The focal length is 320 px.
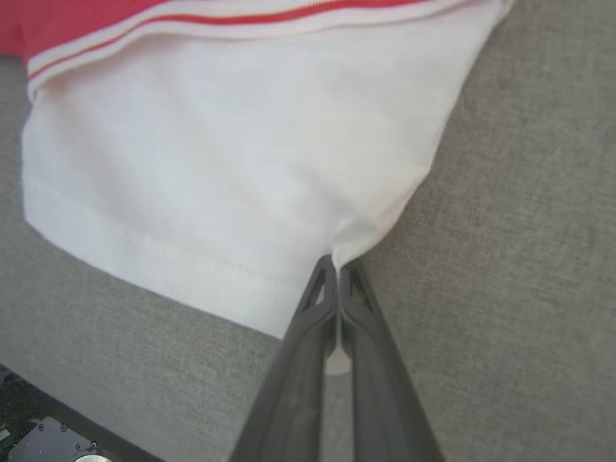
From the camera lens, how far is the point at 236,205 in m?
0.10

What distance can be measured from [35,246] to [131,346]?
56 mm

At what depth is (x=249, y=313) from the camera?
4.02 inches

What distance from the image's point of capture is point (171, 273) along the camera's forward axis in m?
0.11

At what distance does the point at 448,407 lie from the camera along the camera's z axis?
8.6cm

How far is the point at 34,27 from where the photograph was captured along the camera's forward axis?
4.55 inches

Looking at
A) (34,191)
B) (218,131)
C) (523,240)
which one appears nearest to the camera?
(523,240)

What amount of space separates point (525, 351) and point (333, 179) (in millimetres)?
71

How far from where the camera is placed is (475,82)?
84mm

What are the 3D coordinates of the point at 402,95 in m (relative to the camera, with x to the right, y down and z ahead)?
(0.027, -0.039, 0.087)

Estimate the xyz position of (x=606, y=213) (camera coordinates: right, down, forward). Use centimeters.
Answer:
(7.7, -0.5, 7.1)

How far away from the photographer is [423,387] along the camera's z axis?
0.09m

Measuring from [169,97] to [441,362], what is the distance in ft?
0.39

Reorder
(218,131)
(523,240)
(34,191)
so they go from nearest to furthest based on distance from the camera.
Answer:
(523,240) → (218,131) → (34,191)

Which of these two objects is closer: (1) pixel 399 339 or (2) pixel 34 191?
(1) pixel 399 339

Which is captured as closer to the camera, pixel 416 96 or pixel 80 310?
pixel 416 96

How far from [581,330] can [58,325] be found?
0.18 meters

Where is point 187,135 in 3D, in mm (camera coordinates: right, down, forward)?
(-38, -31, 106)

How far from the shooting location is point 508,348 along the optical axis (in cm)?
7.9

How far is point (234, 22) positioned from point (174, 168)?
0.05m

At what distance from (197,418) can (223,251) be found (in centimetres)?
6.0

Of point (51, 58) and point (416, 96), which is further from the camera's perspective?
point (51, 58)

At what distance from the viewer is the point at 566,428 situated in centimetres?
7.6
